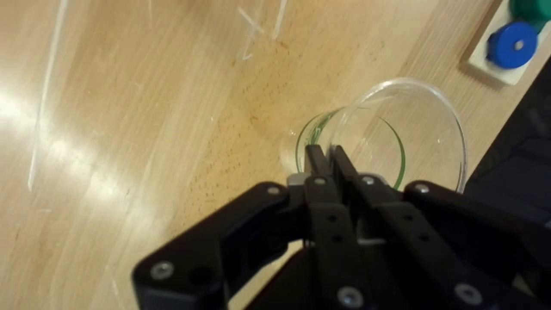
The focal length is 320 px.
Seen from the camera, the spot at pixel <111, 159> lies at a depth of 30.5 centimeters.
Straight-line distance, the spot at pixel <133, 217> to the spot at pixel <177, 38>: 18.1 centimeters.
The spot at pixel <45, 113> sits 29.0 centimeters from the camera.
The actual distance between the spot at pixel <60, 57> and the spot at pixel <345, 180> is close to 28.1 centimeters.
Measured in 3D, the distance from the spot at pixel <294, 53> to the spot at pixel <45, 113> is 23.5 centimeters.
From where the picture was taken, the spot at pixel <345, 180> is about 13.6 centimeters away.
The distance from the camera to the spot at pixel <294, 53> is 29.5 centimeters.
